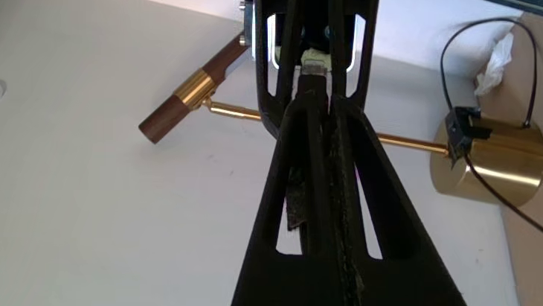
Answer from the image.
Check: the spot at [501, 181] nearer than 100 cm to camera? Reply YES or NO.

YES

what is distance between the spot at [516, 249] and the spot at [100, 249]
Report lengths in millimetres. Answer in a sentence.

The 3D distance between the spot at [516, 249] and the spot at [100, 249] comes to 528 mm.

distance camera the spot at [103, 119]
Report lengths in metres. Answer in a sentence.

Seen from the camera, the spot at [103, 119] lies at a depth of 0.665 m.

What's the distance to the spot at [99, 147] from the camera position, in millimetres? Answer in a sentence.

The range from the camera to the spot at [99, 147] is 641 mm.

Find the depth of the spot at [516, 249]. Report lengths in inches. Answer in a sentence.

The spot at [516, 249] has a depth from the camera of 25.3 in.

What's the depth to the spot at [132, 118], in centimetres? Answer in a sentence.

Measured from the camera, the spot at [132, 118] is 67.4 cm away.

